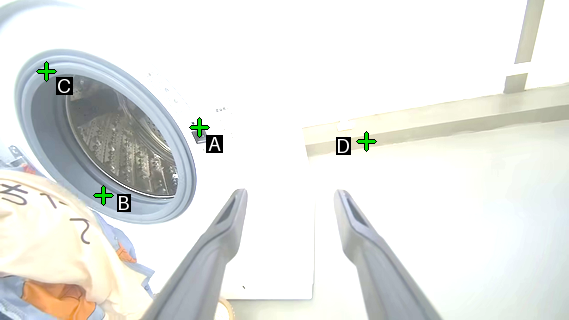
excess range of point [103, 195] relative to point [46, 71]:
17.7 cm
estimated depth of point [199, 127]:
32.9 cm
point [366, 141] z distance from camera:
110.8 cm
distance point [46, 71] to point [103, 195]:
27.6 cm
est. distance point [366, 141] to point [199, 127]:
95.0 cm
